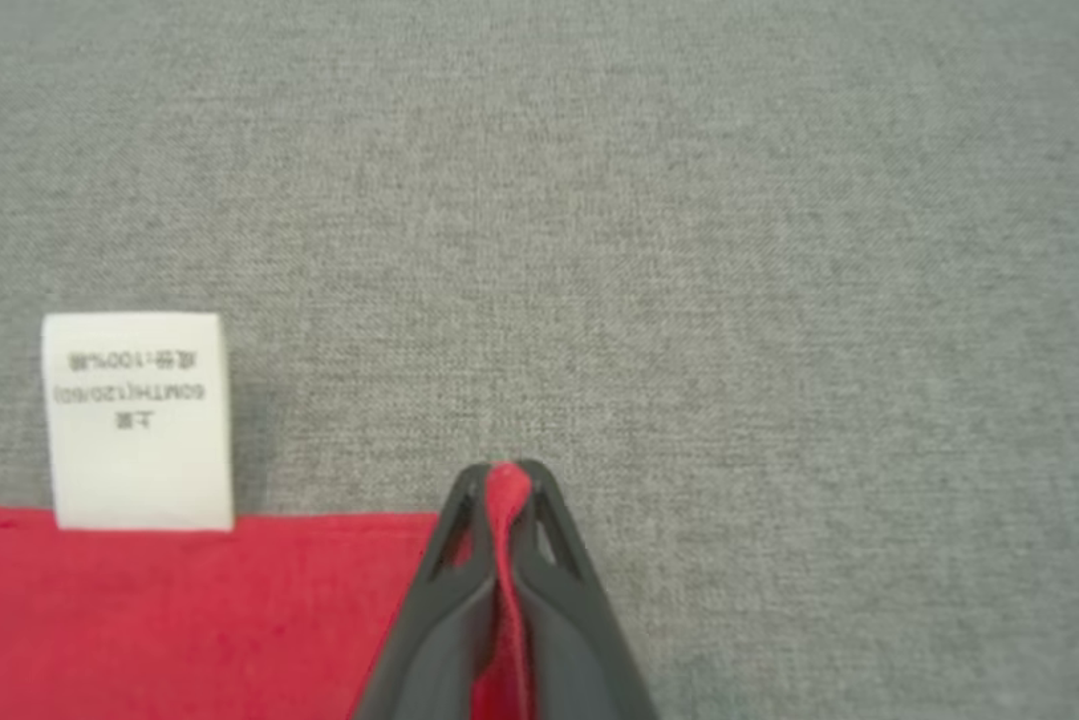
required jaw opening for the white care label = 1.1 inches
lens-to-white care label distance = 3.8 inches
